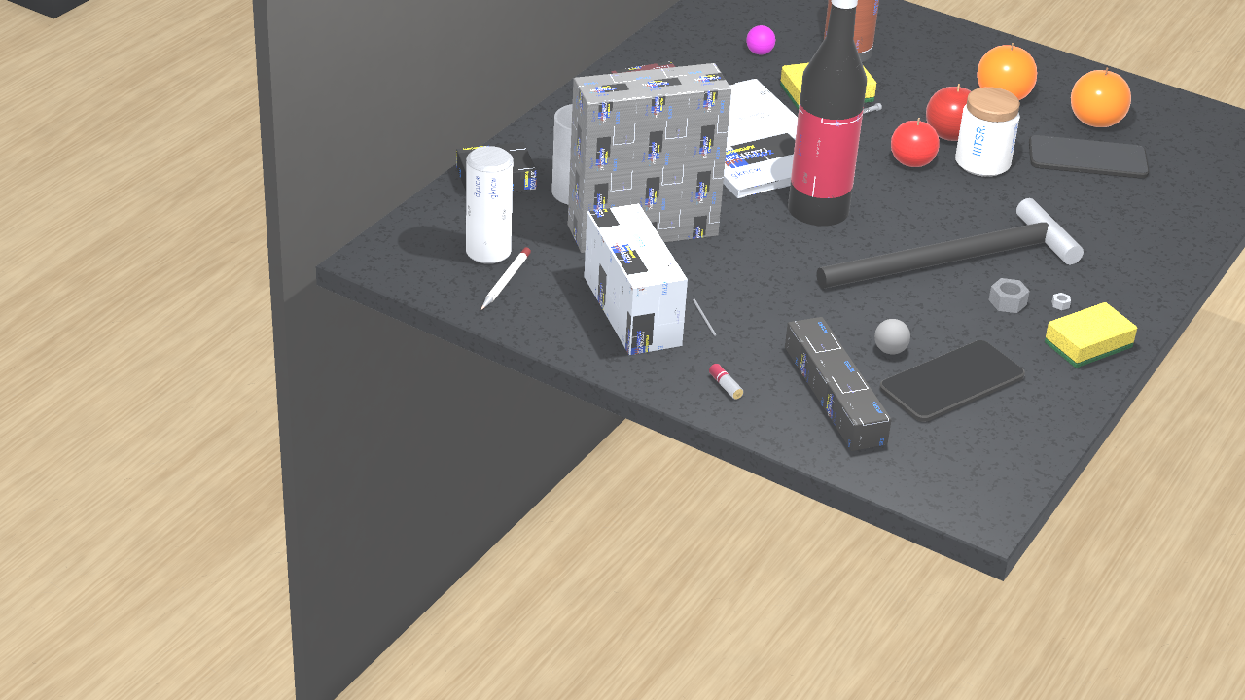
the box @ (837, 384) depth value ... 2.29 m
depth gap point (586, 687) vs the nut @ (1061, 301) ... 0.57 m
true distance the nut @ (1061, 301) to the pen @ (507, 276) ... 0.64 m
